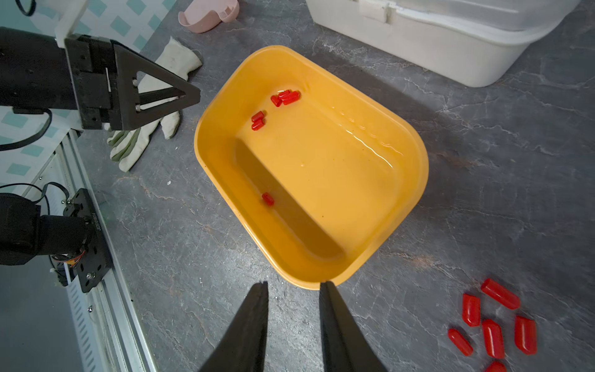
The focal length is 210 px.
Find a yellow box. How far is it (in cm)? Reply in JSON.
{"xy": [335, 157], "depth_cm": 25.5}
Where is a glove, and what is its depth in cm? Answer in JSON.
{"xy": [129, 142], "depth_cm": 41.3}
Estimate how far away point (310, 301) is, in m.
0.231
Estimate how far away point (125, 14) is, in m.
0.487
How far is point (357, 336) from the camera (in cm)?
6.4
